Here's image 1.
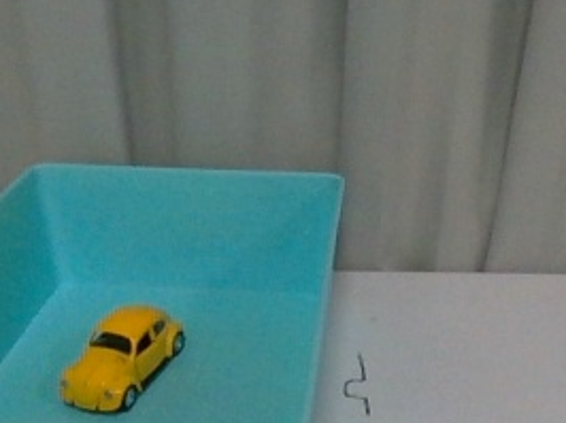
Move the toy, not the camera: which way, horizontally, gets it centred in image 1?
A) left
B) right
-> B
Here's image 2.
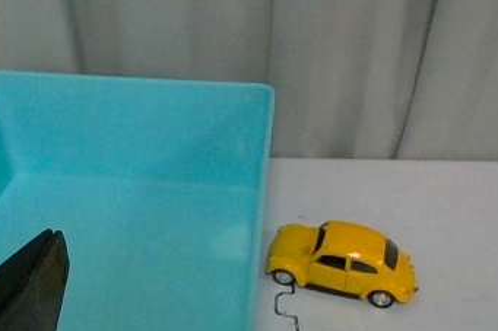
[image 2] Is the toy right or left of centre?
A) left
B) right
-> B
